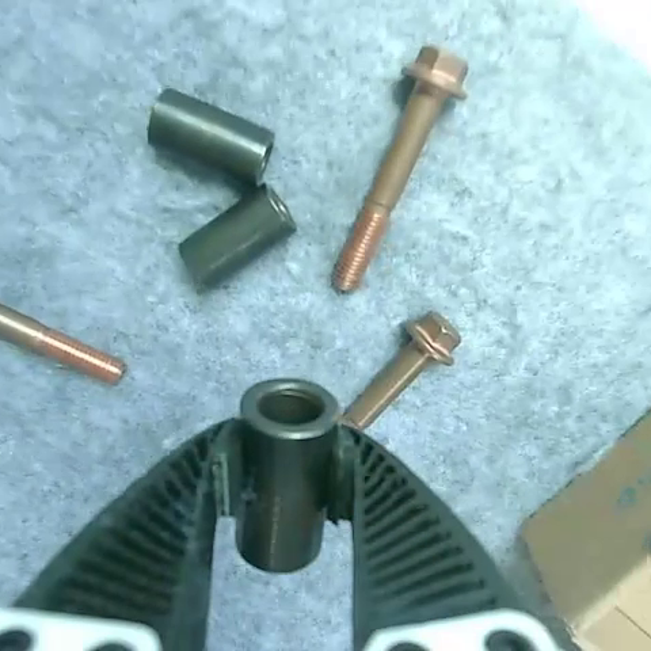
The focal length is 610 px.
Query: Planning a pinch grasp on the short dark metal sleeve located at (186, 125): how wide is it? [millimeters] Number only.
Result: 16
Query: depth from camera for the short dark metal sleeve located at (186, 125)
[millimeters] Number only.
Result: 177
Query: If you measured the short dark metal sleeve located at (186, 125) with a tape, what would you get along its longest side? [millimeters] Number only.
Result: 36
Query: Distance of the short dark metal sleeve located at (186, 125) relative to the copper flanged bolt located at (440, 71)? [millimeters] Number only.
Result: 73
Query: distance from camera to the copper flanged bolt located at (440, 71)? [millimeters] Number only.
Result: 171
